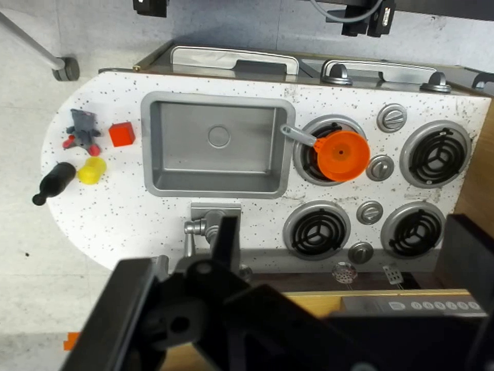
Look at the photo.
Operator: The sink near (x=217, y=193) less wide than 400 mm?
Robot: Yes.
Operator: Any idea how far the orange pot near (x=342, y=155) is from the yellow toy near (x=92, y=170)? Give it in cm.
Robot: 41.2
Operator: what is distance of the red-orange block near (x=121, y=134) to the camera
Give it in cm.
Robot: 58.1
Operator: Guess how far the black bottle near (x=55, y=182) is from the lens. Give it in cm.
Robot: 58.0
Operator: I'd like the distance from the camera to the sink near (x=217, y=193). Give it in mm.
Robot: 678
